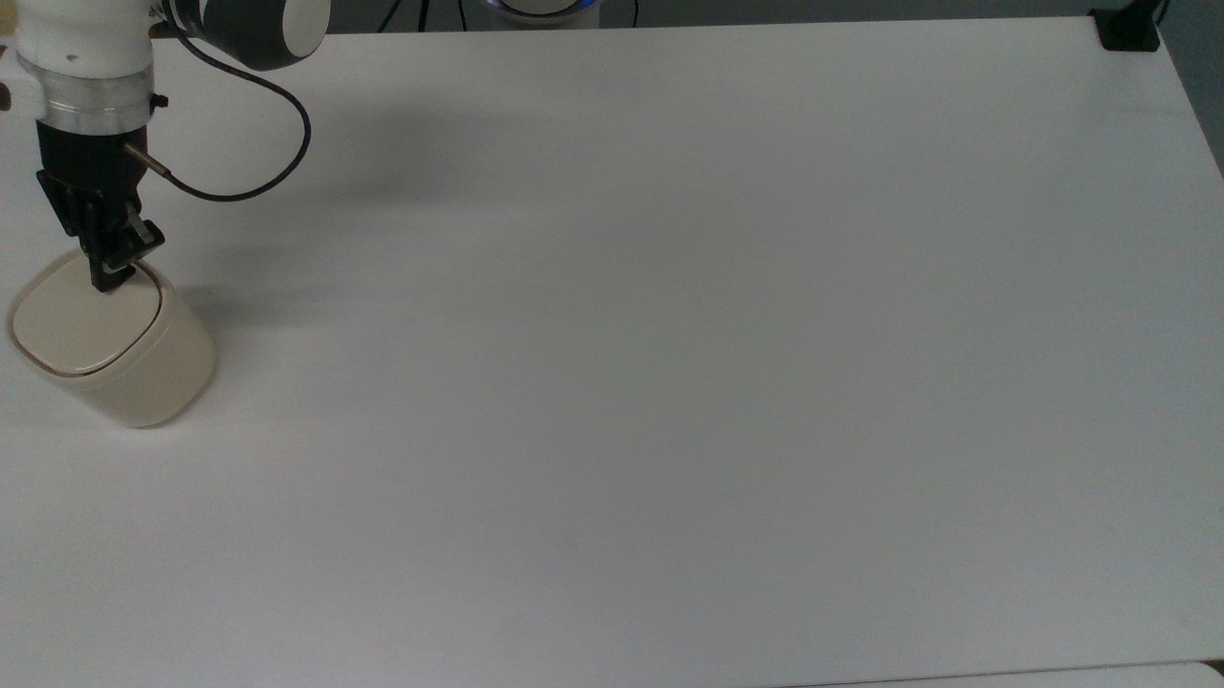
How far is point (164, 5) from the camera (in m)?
0.63
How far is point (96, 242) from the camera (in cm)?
71.0
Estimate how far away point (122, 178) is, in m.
0.67
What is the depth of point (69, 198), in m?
0.69
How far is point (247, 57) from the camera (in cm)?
63.6
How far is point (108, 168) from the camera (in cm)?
65.4
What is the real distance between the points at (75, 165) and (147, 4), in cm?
13.9
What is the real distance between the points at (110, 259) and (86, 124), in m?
0.14
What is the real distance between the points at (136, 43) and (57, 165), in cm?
12.0
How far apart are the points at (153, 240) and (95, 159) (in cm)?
8.0
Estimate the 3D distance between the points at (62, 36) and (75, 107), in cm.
5.2
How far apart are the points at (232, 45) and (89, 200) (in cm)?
18.9
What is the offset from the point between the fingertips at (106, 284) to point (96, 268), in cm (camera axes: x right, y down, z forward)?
0.6, -1.2, -2.5
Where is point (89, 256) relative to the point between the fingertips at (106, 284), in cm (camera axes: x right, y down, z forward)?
0.2, -2.2, -2.9
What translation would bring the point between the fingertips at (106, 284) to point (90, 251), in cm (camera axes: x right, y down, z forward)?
0.7, -2.6, -3.5
